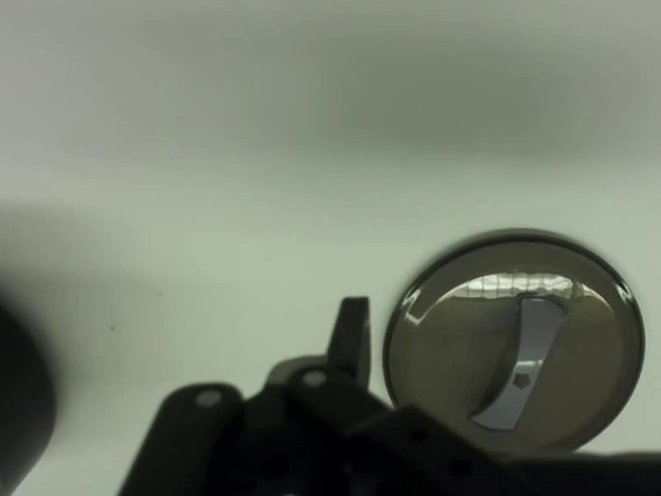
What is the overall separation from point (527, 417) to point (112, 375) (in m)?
0.185

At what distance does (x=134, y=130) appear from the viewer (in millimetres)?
243

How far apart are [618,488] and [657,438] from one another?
22.3 cm

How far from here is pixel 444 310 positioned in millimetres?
254

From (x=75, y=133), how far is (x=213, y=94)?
2.16 inches

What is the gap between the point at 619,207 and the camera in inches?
9.33

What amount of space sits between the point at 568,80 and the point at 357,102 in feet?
0.269

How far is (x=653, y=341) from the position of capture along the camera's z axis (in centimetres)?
25.4

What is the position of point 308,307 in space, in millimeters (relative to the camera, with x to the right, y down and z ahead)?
(-9, 25, 260)

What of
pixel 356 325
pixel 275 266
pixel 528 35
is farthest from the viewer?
pixel 275 266

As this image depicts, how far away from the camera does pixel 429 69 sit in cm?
22.7

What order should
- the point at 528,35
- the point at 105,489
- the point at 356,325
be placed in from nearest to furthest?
the point at 356,325
the point at 528,35
the point at 105,489

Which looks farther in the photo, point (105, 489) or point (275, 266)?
point (105, 489)

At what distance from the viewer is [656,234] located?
0.784 feet

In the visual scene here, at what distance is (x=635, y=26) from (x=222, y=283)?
0.192 metres

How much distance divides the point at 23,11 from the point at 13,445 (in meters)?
0.159

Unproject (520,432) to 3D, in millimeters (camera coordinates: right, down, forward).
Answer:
(87, 85, 271)

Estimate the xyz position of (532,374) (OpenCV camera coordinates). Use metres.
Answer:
(0.086, 0.055, 0.251)

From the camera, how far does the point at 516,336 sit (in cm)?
25.0

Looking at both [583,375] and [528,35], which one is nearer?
[528,35]

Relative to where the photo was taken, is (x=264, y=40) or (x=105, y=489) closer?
(x=264, y=40)

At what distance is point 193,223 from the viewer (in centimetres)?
25.2

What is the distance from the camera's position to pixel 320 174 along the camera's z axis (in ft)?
0.795
